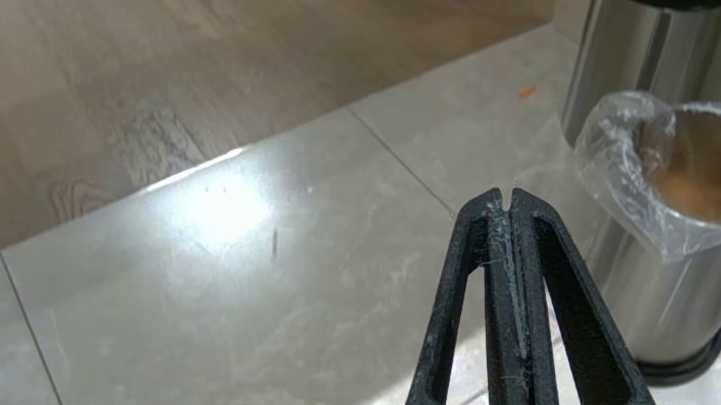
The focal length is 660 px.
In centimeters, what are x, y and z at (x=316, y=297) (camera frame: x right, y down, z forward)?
(-6.3, 14.0, 98.4)

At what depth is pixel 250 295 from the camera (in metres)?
0.993

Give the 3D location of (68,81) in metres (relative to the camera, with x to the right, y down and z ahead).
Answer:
(-0.561, -0.232, 1.397)

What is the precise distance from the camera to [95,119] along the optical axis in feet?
4.292

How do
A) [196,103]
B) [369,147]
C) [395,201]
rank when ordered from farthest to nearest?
[196,103], [369,147], [395,201]

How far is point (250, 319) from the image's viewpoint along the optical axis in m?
0.963

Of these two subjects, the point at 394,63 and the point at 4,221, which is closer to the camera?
the point at 4,221

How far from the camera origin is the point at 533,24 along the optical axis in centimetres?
148.2

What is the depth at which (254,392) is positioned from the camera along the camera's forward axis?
2.888 feet

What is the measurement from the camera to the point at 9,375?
0.925 metres

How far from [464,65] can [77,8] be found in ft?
2.874

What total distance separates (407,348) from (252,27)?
88.9cm

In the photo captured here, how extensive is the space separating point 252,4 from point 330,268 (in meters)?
0.809

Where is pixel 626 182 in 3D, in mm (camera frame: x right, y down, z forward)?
(279, -21, 672)

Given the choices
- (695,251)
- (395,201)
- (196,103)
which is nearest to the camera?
(695,251)

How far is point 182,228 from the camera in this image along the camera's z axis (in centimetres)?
109.2

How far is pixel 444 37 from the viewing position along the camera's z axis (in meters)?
1.464

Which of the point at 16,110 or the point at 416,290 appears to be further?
the point at 16,110

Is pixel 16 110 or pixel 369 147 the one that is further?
pixel 16 110

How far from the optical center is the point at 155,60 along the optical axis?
143.7 cm

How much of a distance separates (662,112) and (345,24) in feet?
2.941

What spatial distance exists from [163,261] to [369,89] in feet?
1.747

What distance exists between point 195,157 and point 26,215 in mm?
274
